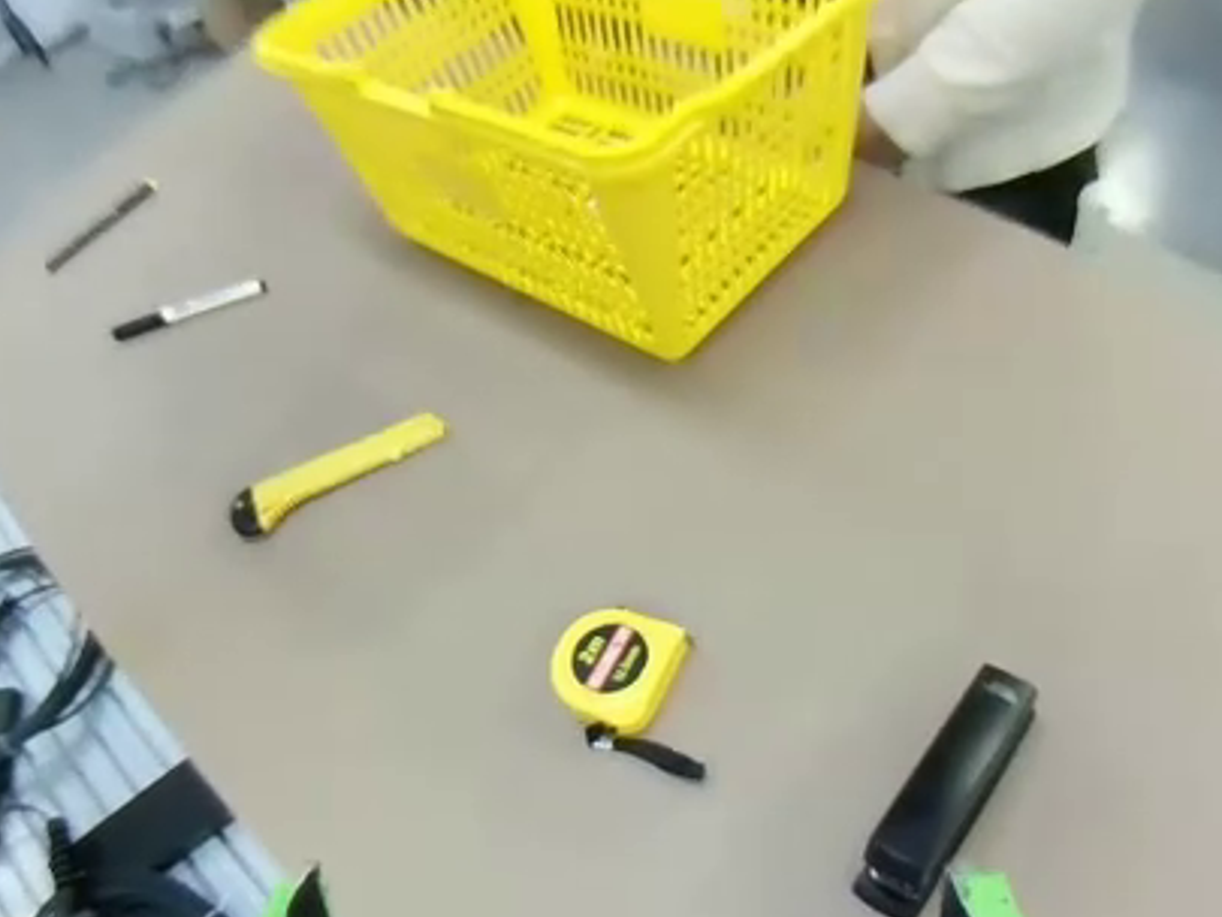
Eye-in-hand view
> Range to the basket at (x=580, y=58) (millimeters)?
Looks like 790 mm.
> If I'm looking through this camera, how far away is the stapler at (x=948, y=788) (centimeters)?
44.6 cm or so.
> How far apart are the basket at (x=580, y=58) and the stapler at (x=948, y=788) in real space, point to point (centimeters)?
Looks like 62.2 cm.
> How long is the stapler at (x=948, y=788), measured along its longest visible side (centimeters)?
It measures roughly 12.1 cm.
